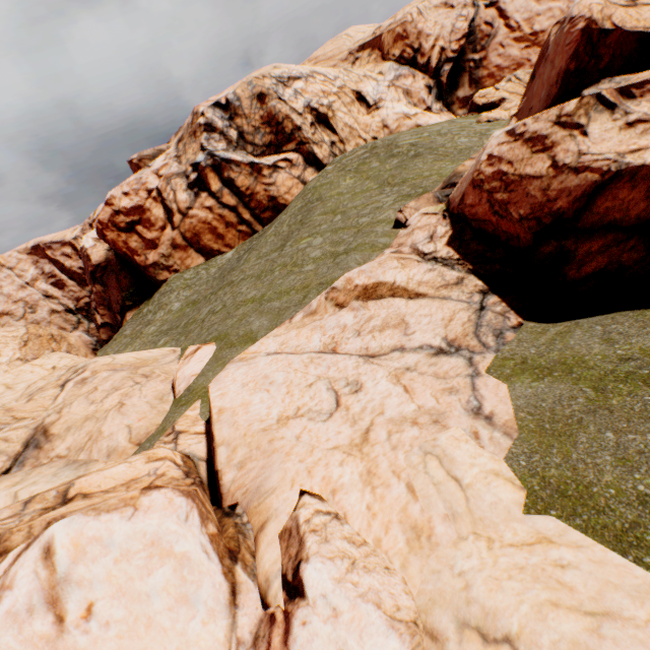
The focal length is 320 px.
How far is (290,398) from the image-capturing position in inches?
319

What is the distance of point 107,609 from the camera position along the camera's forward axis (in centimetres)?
411

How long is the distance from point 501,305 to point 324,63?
56.7 m

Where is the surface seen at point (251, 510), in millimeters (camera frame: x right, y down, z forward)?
(-1322, 3328, 5836)

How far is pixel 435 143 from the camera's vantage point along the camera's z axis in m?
25.9

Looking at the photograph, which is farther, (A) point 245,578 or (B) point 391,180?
(B) point 391,180

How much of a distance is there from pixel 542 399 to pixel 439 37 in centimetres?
5228

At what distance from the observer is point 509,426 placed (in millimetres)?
6504

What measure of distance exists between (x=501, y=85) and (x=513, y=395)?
42.0 meters

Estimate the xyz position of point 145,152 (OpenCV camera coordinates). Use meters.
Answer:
(-28.66, -27.53, 51.97)

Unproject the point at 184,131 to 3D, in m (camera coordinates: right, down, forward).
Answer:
(-15.62, -21.49, 36.09)

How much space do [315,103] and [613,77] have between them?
31.8 meters

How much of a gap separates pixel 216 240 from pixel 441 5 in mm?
42236

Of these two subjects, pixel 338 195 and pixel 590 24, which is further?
pixel 338 195

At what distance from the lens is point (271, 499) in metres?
5.86

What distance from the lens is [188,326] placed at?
70.8 feet

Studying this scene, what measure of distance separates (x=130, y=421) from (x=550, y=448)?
12473 millimetres

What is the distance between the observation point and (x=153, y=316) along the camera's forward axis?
103ft

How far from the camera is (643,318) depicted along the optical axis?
273 inches

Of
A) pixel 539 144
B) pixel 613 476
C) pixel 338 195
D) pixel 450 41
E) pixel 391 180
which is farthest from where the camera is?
pixel 450 41

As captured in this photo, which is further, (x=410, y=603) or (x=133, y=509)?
(x=133, y=509)

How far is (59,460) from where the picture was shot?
10.3 metres

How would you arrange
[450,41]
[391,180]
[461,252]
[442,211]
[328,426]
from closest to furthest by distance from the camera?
[328,426], [461,252], [442,211], [391,180], [450,41]
